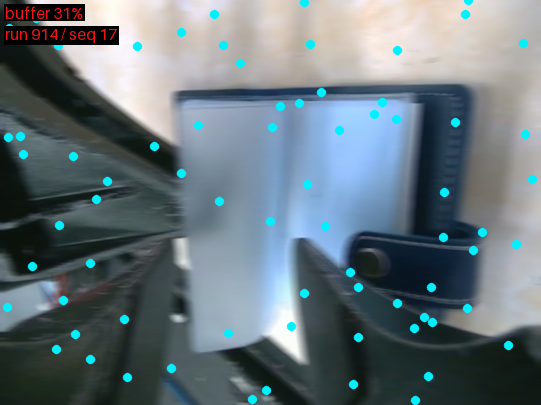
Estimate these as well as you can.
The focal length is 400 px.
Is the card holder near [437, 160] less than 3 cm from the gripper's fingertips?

no

